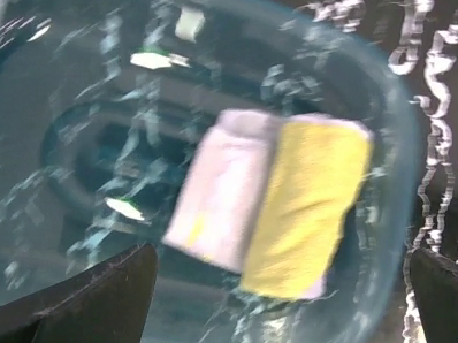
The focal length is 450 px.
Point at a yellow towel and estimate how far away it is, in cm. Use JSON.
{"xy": [323, 153], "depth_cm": 32.7}
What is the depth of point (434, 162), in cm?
42.4
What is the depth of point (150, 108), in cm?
36.6
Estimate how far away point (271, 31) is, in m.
0.392
